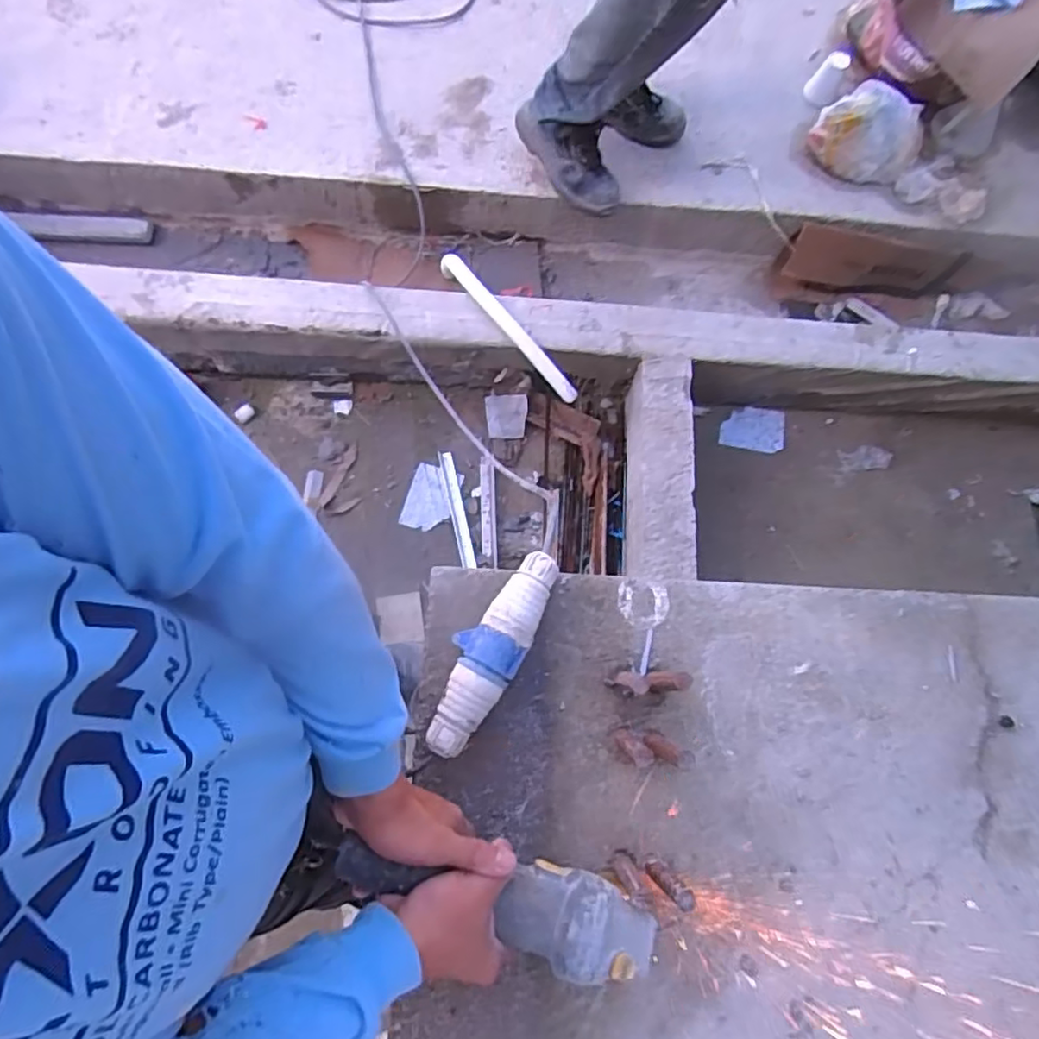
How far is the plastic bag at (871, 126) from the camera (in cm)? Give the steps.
Opposite edges: (808, 131), (923, 131)
Physical size: about 26.7 cm
Size in the image = 923 - 808 = 115 px
Focal length: about 630 px
Distance from the camera = focal length * physical size / size in the image = 630 * 26.7 / 115 = 146.3 cm
